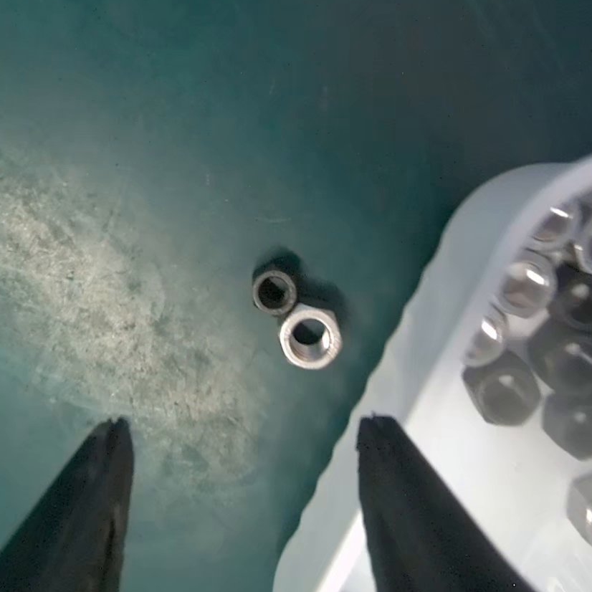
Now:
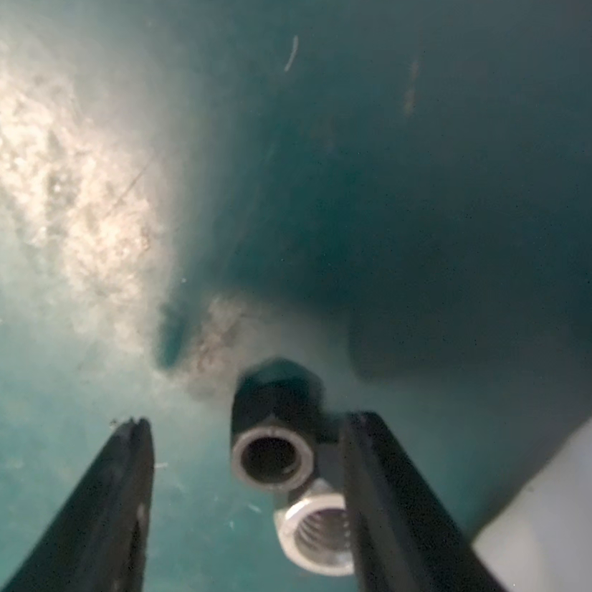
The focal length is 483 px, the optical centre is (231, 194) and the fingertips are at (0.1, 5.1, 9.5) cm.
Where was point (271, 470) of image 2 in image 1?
[275, 299]
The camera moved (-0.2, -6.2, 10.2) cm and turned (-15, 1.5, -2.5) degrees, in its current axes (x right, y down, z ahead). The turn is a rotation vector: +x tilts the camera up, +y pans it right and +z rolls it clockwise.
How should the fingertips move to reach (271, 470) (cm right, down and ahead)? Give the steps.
In image 1: (275, 299)
Lens distortion: small
With the camera's turn undone = (275, 299) rotated by (15, -1.5, 2.5) degrees = (260, 172)
Parallax in y = 172 - 470 = -298 px
Pixels from centre = 172 - 194 = -22 px
Depth = (focal length × move down - pixels from centre × move ahead) / parallax = (483 × (-6.2) - (-22) × 10.2) / (-298) = (-2994.6 - (-224.4)) / (-298) = -2770.2 / (-298) = 9.3 cm
Right of the camera ≈ 0.8 cm
Down from the camera ≈ 5.0 cm
Offset = (right, down, depth) - fingertips = (0.8, 5.0, 9.3) - (0.1, 5.1, 9.5) = (0.7, -0.1, -0.2) cm
Between the fingers? yes
